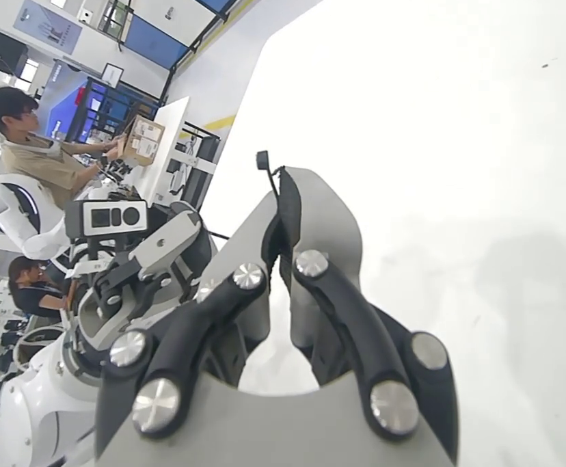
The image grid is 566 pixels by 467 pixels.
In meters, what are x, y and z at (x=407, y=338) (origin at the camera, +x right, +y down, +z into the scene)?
(0.030, 0.024, 0.076)

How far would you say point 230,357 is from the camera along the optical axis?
8.6 cm

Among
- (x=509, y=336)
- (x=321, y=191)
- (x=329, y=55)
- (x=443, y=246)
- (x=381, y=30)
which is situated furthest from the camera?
(x=329, y=55)

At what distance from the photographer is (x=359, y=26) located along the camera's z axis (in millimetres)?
359

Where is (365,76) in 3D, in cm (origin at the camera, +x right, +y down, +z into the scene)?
(9.9, -18.9, 33.4)

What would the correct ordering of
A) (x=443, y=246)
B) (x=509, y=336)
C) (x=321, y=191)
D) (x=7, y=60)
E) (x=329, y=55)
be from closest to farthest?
(x=321, y=191) < (x=509, y=336) < (x=443, y=246) < (x=329, y=55) < (x=7, y=60)

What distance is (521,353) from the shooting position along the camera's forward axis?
18.0cm

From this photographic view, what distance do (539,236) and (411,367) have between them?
0.564ft

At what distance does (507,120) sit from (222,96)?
308.1 centimetres

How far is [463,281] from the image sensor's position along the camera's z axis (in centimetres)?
21.2

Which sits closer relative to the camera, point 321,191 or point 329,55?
point 321,191

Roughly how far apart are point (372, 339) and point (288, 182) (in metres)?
0.066

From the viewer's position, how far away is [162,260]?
0.211m

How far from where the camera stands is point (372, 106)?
315 mm

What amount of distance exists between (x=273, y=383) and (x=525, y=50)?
1.244 feet

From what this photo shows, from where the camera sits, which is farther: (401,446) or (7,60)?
(7,60)

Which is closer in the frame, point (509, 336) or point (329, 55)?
point (509, 336)

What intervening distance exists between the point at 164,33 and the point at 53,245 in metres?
4.067

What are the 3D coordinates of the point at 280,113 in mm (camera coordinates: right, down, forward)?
(-3, -199, 478)

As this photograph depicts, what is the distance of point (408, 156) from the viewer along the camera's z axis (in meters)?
0.266

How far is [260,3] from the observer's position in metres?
2.704

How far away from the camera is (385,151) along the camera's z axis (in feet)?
0.954

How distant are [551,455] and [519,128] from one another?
0.190 meters
